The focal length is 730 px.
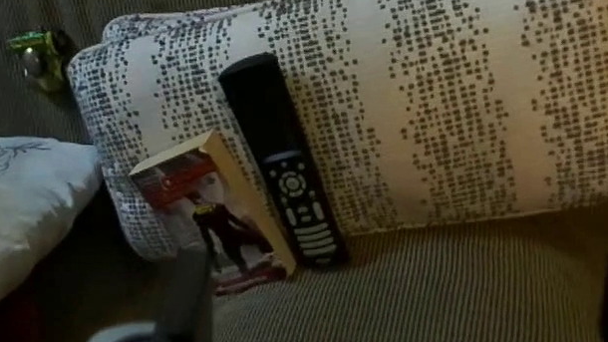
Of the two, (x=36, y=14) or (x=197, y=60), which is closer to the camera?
(x=197, y=60)

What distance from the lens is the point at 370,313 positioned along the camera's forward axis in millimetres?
703

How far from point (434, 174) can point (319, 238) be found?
0.428ft

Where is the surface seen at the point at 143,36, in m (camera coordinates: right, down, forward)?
(-0.173, -0.144, 0.781)

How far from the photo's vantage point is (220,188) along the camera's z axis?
0.727 m

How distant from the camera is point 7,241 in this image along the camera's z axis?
76.8 cm

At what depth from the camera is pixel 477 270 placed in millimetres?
718

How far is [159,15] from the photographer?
86.7 cm

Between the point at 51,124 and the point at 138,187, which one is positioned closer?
the point at 138,187

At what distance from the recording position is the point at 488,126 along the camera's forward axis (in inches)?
27.14

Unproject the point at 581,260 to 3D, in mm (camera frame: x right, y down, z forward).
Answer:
(293, 96, 786)

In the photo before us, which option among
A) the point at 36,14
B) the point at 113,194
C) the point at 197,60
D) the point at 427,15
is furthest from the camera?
the point at 36,14

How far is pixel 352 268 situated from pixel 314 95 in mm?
185

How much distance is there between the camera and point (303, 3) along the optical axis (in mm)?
723

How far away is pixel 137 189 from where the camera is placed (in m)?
0.811

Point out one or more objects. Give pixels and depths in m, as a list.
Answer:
- book (220, 215): 0.747 m
- cushion (448, 92): 0.684 m
- black remote (285, 156): 0.710 m

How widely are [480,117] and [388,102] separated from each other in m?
0.086

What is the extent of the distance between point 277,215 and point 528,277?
255 mm
